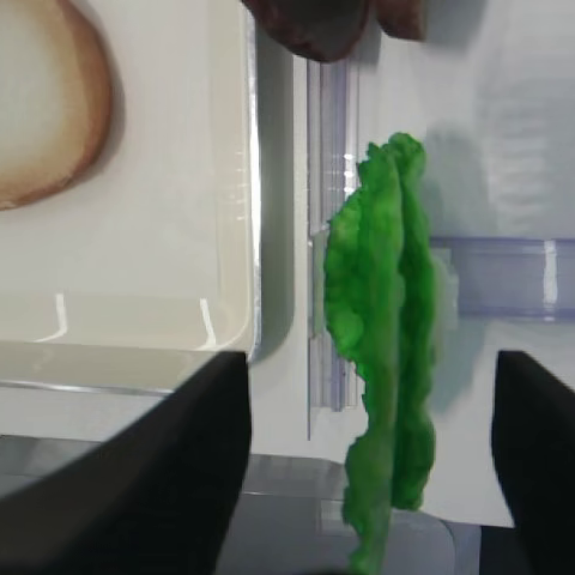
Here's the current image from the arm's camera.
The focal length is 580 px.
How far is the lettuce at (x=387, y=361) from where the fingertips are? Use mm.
7

